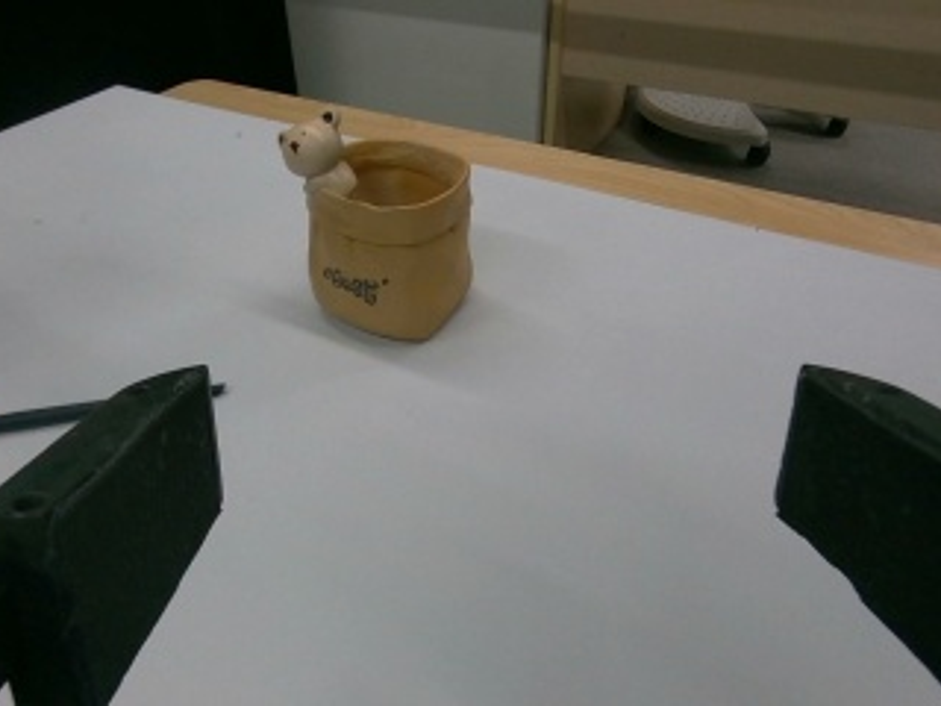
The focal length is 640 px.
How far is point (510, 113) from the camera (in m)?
1.551
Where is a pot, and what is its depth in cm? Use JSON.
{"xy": [392, 245], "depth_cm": 28.3}
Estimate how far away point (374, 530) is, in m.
0.241
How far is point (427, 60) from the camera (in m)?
1.565
